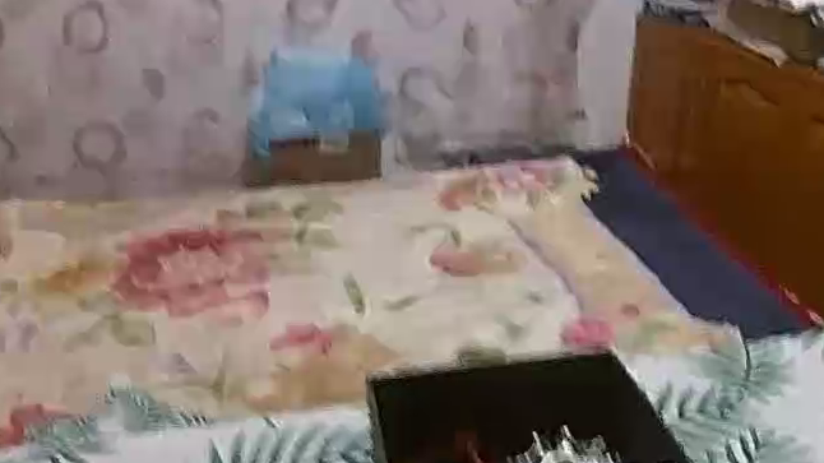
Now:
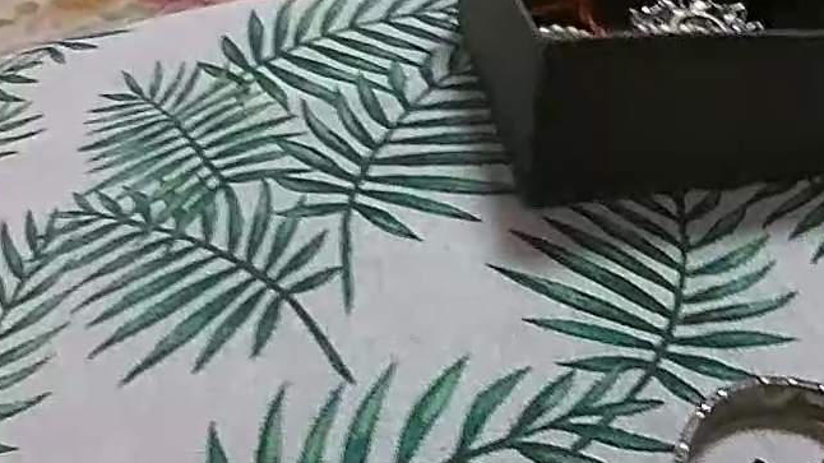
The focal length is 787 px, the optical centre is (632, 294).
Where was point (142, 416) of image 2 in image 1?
out of view
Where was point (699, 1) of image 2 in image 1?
[565, 442]
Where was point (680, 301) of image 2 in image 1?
out of view
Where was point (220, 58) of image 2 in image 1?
out of view
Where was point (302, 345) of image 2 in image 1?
out of view
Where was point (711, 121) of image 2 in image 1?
out of view
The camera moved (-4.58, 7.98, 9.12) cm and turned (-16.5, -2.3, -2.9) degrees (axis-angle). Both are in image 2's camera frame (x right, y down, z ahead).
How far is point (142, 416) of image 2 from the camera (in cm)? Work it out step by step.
Match in image 1: out of view, so can't triangulate
Estimated depth ≈ 16.0 cm
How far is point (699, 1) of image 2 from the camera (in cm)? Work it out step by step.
Match in image 1: (565, 442)
Lens distortion: too large to triangulate
Estimated depth ≈ 30.9 cm
